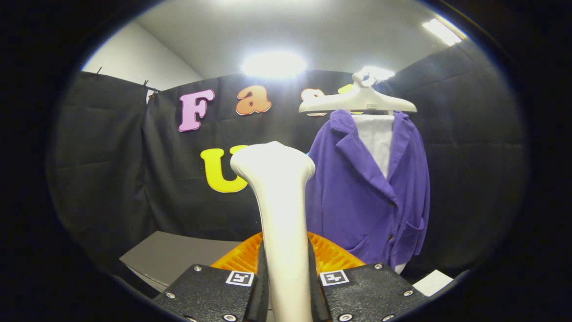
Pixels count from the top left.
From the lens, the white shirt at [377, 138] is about 0.370m away.
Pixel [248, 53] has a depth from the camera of 1.900m.
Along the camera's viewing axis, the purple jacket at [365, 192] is 0.350m out.
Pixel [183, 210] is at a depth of 0.813m.
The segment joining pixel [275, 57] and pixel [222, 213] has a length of 2.599m.
